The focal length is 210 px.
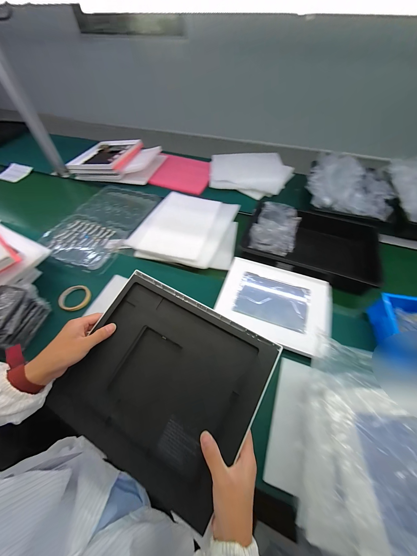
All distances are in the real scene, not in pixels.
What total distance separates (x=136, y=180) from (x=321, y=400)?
3.601 feet

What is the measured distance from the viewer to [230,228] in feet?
2.668

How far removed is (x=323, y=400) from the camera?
42.2 centimetres

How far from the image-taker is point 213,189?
99.6cm

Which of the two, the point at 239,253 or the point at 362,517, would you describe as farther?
the point at 239,253

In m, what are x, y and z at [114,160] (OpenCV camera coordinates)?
(-0.438, -0.549, 0.984)

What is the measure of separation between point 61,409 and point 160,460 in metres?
0.165

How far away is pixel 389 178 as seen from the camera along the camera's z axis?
917 millimetres

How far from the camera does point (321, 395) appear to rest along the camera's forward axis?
0.428 meters

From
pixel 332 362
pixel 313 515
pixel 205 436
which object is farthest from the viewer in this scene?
pixel 332 362

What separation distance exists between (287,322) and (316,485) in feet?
1.055

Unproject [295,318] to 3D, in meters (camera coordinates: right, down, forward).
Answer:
(0.240, 0.112, 0.581)

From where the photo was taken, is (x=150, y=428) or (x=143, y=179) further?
(x=143, y=179)

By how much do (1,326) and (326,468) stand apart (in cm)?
76.2

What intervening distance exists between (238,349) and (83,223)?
2.777 feet

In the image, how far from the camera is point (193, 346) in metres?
0.355

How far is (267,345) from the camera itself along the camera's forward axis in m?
0.340

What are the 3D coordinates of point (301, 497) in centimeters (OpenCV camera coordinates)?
(16.7, 39.4, 37.8)

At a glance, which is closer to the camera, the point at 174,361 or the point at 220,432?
the point at 220,432

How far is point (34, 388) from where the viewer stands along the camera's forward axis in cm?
30.7

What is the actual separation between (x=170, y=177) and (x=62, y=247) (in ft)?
1.893

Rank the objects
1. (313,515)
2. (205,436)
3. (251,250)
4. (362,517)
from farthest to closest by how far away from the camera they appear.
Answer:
(251,250)
(313,515)
(362,517)
(205,436)

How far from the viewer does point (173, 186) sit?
3.337 feet
